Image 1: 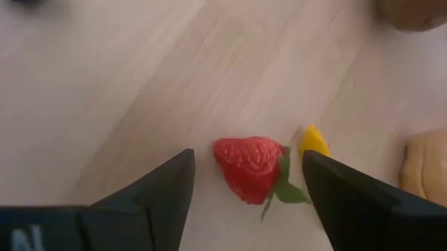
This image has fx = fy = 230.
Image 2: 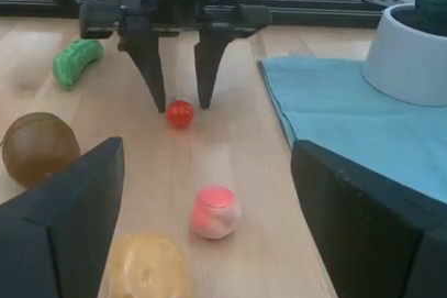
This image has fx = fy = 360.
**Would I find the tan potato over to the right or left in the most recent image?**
left

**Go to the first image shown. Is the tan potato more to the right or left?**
right

